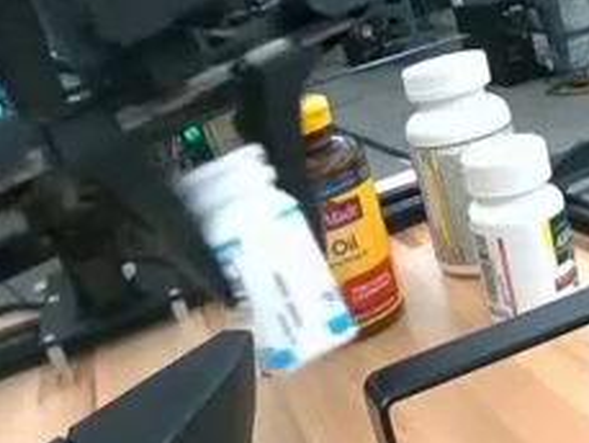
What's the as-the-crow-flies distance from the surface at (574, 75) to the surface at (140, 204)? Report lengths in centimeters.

431.4 centimeters

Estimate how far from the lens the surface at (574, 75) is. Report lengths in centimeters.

426.7 centimeters

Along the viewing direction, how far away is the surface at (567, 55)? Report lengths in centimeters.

416.2 centimeters

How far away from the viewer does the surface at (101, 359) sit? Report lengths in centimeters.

70.1 centimeters

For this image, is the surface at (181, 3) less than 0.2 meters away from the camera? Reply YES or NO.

NO

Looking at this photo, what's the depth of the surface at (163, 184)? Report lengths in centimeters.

30.9 centimeters

